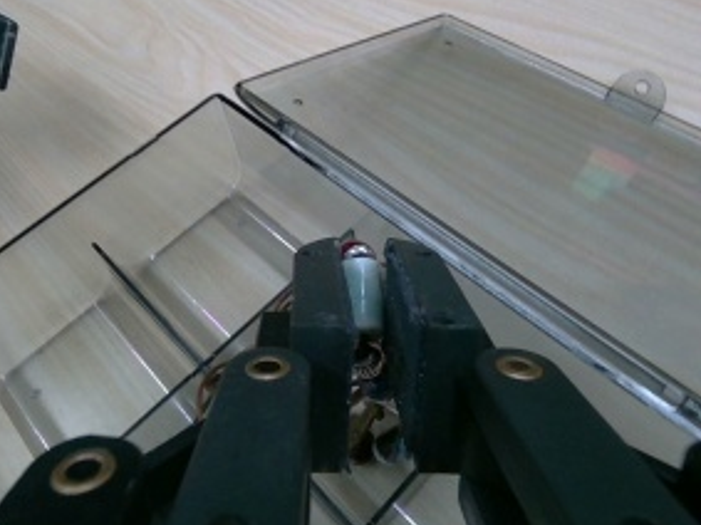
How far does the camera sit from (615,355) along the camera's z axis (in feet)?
0.388

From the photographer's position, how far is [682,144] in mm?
205

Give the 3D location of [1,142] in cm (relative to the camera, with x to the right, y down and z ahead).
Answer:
(-16.0, -5.5, 23.4)

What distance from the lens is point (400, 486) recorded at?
14.7 centimetres

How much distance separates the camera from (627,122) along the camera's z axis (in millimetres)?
212

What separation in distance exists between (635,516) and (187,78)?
0.808ft

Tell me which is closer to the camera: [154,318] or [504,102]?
[154,318]

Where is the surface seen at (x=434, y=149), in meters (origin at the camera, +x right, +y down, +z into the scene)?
(0.032, -0.044, 0.212)

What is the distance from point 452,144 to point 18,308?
163mm

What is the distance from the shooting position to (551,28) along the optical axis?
0.801 feet

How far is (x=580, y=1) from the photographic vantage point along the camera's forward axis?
25.2 centimetres

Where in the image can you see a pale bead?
[362,290]

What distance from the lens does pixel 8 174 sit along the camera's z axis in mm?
223

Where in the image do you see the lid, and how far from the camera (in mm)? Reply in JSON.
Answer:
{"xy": [588, 189], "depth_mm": 198}

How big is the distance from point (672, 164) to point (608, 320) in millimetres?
71

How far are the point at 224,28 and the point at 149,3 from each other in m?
0.053

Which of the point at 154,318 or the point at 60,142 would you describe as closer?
the point at 154,318

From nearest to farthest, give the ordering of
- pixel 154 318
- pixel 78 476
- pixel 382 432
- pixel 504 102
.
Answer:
pixel 78 476 < pixel 382 432 < pixel 154 318 < pixel 504 102

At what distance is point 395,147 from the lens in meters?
0.214
